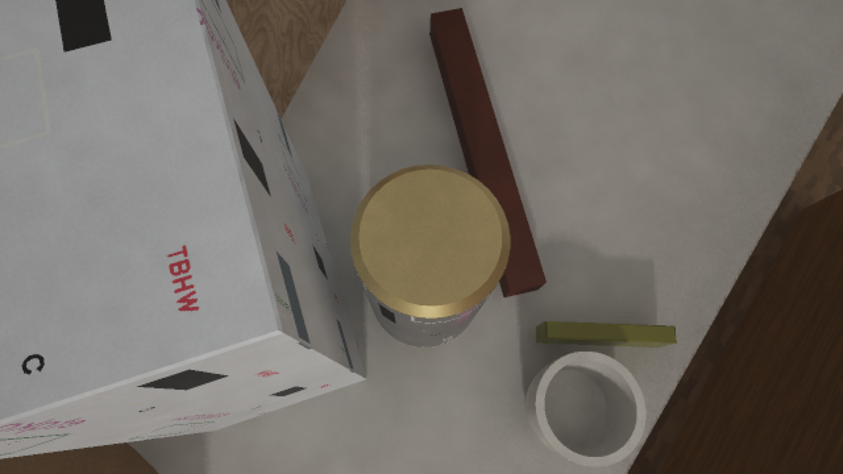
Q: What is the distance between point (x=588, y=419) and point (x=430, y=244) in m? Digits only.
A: 0.17
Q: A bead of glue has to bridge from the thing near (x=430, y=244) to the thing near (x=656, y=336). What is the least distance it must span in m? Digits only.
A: 0.04
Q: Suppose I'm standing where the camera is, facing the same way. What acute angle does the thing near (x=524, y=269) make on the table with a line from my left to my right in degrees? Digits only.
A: 77
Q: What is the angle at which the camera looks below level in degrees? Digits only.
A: 73
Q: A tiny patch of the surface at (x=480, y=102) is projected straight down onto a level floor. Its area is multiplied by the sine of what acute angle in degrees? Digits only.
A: 90
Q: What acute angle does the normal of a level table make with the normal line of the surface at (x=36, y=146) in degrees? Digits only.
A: 0
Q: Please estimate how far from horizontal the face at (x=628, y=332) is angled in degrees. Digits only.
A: 1
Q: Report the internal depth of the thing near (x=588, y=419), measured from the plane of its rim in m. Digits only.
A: 0.04
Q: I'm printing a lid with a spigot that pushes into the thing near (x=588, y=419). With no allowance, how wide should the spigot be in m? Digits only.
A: 0.05
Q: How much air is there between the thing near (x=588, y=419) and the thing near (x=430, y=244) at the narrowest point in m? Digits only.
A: 0.05
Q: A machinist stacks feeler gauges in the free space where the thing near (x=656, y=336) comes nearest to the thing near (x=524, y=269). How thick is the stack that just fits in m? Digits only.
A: 0.02
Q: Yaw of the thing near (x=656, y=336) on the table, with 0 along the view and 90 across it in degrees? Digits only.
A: 89
